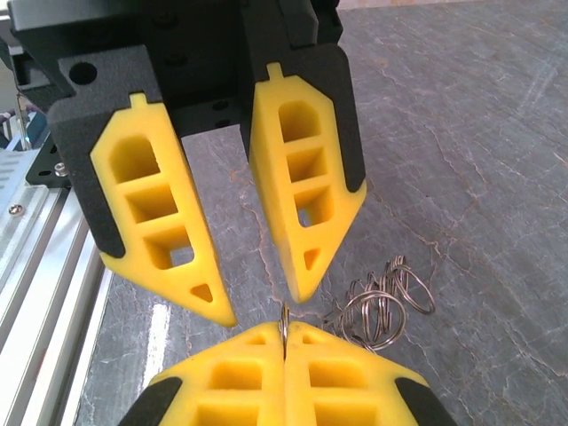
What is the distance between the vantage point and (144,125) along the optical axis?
84mm

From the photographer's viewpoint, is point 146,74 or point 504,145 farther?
point 504,145

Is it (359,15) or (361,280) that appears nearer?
(361,280)

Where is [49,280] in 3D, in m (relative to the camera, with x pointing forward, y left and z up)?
(0.256, 0.177, -0.053)

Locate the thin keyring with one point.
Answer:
[284, 318]

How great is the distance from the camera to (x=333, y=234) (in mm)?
99

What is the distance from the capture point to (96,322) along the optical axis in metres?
0.234

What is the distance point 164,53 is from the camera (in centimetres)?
9.7

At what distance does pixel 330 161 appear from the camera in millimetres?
96

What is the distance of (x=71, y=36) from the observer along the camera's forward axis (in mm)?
82

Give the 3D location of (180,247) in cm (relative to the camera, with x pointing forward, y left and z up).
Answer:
(10.3, 3.2, -1.1)

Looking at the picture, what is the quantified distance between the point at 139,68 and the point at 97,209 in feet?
0.118

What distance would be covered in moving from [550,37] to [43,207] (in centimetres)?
63.3

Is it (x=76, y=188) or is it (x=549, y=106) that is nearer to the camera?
(x=76, y=188)

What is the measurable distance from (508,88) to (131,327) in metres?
0.447

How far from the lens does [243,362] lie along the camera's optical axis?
7.1 centimetres

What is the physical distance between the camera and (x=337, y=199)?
0.098m

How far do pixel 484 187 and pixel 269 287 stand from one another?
0.668ft
